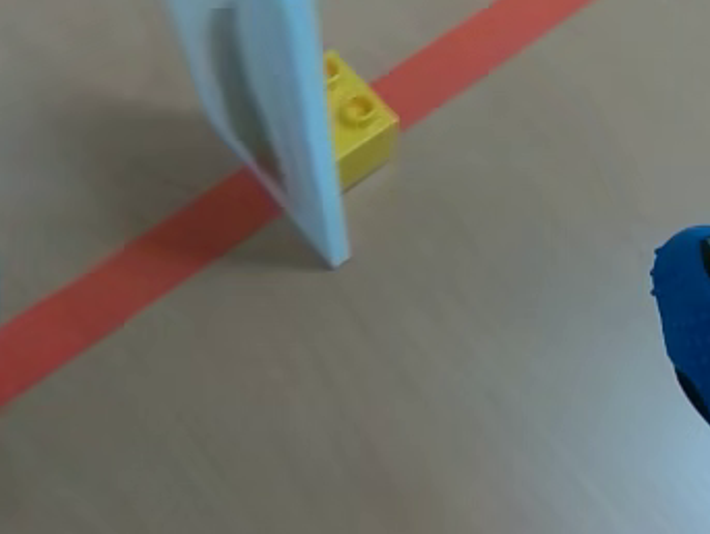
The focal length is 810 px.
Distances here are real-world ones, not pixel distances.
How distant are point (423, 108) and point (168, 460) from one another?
0.430 ft

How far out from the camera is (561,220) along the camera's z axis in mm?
241

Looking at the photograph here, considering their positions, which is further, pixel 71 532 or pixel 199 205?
pixel 199 205

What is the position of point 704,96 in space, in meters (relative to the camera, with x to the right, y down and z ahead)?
(0.112, -0.055, 0.251)

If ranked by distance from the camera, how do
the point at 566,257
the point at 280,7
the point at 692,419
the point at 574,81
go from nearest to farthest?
1. the point at 280,7
2. the point at 692,419
3. the point at 566,257
4. the point at 574,81

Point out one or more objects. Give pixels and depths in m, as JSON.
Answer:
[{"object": "small yellow brick", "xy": [355, 119], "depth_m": 0.228}]

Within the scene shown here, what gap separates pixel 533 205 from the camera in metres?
0.244

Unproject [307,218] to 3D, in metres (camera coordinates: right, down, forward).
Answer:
(-0.013, -0.014, 0.229)

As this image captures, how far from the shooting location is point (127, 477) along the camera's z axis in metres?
0.227

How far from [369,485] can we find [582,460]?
57 mm

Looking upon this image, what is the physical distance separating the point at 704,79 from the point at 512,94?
0.206ft

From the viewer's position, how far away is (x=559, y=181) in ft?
0.806

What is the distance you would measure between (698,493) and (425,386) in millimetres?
77

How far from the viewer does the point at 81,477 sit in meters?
0.228

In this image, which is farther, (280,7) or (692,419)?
(692,419)

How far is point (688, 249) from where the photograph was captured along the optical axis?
103 millimetres

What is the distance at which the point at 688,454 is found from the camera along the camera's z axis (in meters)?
0.213

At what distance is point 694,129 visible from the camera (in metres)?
0.247
